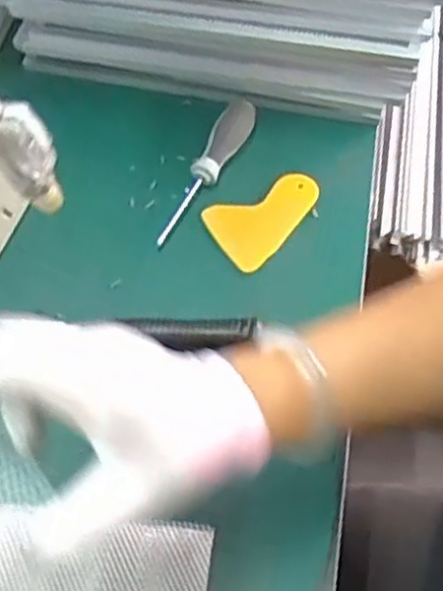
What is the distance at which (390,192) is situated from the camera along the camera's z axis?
75.0cm

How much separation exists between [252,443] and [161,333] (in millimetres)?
192

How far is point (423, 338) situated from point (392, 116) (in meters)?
0.307

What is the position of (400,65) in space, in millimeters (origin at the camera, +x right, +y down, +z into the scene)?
(145, -186, 599)

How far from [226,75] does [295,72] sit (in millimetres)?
65

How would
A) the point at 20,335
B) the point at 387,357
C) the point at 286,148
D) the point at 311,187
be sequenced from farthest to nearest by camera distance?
the point at 286,148 > the point at 311,187 > the point at 20,335 > the point at 387,357

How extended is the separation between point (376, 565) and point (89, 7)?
0.541 meters

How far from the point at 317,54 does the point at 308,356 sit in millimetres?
299

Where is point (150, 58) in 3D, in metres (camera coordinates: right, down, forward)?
(-0.062, -0.208, 0.664)

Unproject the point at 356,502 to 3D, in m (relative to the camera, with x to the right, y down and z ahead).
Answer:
(0.124, 0.189, 0.672)

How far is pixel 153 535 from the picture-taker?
1.549 ft

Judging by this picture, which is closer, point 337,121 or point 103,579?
point 103,579

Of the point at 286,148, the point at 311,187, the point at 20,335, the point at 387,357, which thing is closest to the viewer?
the point at 387,357

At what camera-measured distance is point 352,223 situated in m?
0.749

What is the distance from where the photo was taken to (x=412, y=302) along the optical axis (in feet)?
1.385

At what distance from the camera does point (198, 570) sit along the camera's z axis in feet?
1.540

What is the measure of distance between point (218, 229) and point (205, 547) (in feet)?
0.847

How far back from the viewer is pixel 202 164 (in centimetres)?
62.8

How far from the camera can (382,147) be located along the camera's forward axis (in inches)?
27.01

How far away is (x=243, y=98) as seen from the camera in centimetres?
67.8

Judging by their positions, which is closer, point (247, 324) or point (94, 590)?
point (94, 590)

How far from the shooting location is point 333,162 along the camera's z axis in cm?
70.6

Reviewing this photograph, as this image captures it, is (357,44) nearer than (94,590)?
No
